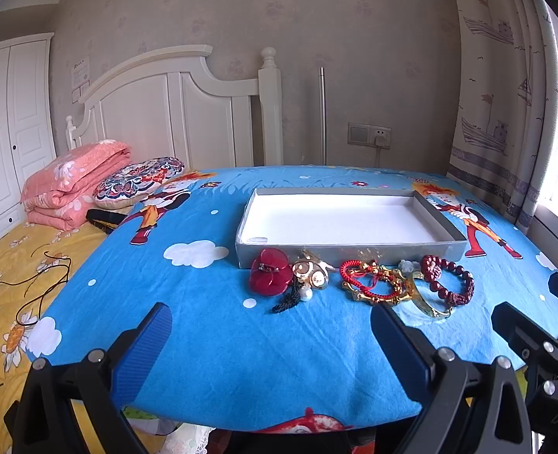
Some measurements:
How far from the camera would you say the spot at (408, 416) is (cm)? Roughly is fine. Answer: About 11 cm.
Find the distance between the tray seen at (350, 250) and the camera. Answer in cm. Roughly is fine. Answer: About 25 cm.
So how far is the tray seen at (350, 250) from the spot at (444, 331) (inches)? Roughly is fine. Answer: About 5 in.
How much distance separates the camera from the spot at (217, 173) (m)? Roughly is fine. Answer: About 0.56 m.
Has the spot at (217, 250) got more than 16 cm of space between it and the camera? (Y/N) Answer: Y.
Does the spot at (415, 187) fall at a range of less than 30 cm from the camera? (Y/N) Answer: N.
